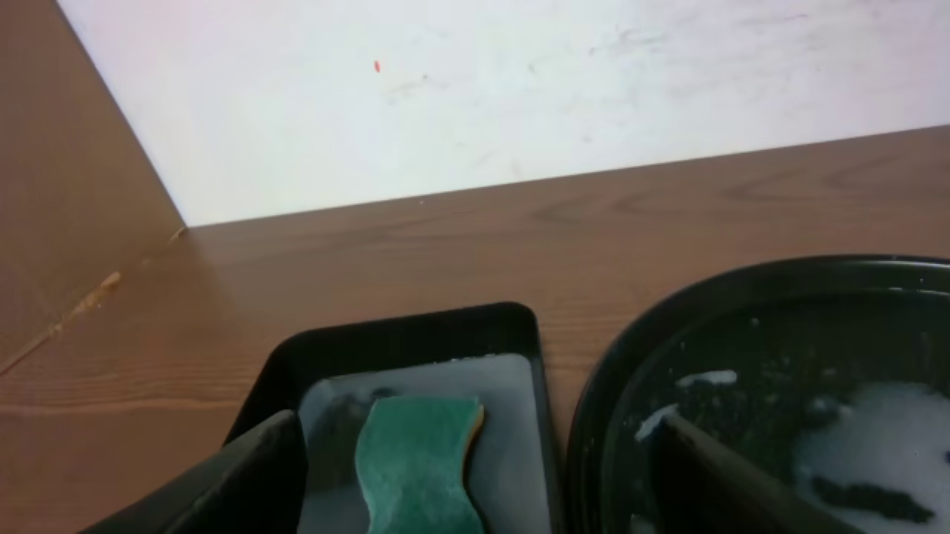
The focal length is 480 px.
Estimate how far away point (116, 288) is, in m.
0.580
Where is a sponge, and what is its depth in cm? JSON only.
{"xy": [419, 460], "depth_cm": 25.2}
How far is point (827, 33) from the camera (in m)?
0.496
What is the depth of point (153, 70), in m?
0.584
